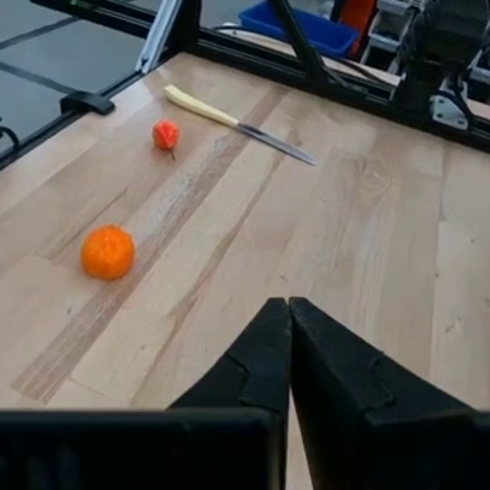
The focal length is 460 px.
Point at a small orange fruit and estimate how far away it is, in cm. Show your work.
Pixel: (106, 249)
Endpoints: (81, 252), (135, 252)
Size in the image = 135 - 81 = 54 px
Physical size ≈ 4.1 cm
Distance = focal length · physical size / size in the image = 460 · 4.1 / 54 = 34.9 cm
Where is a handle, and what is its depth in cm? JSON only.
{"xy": [176, 95], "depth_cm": 58.3}
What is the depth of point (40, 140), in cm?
48.4
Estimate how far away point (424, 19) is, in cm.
57.6
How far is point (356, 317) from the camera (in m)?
0.38
